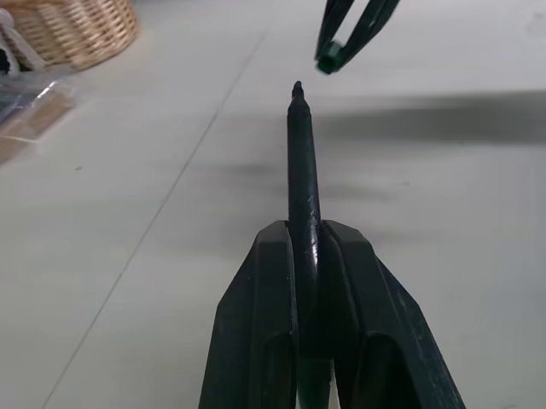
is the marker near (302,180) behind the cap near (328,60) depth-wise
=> No
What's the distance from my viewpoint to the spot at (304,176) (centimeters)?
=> 9.9 cm
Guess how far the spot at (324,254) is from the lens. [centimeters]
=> 8.3 cm
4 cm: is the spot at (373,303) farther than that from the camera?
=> Yes
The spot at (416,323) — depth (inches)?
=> 2.4 in
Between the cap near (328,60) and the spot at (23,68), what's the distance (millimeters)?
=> 568 mm
